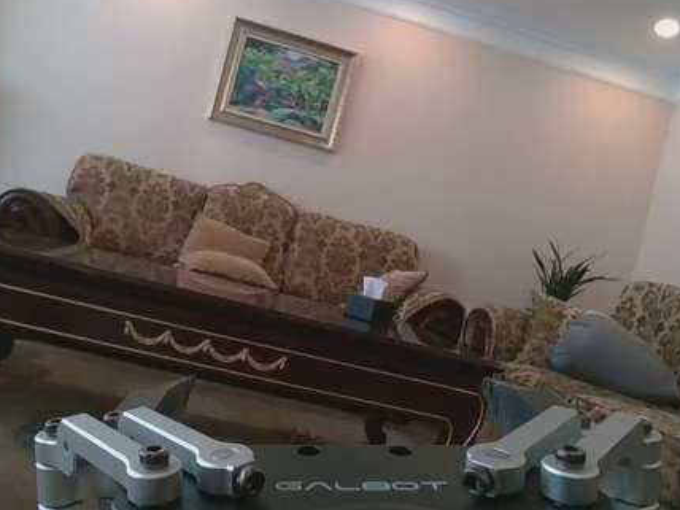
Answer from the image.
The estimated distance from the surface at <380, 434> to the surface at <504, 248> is 2.0m.
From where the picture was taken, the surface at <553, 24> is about 4.0m away.
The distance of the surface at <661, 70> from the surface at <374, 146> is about 2.1m.
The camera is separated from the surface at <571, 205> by 4.2m.
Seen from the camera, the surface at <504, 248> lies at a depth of 4.1m.
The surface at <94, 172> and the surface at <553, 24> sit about 3.0m from each other.
